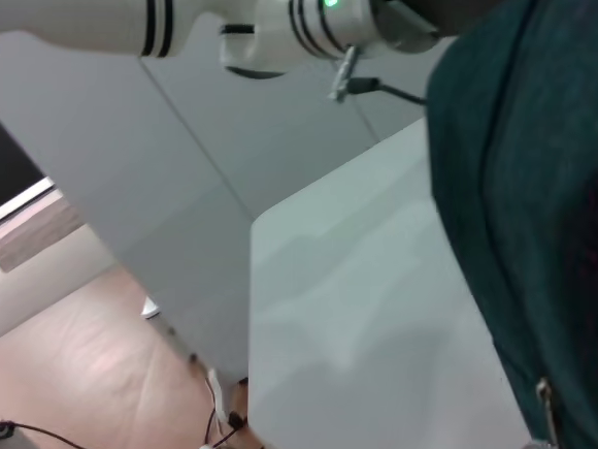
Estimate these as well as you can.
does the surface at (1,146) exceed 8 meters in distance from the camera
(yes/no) no
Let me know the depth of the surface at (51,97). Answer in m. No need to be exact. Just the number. 1.4
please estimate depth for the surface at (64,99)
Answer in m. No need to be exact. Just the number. 1.4
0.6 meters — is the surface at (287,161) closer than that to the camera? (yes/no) no
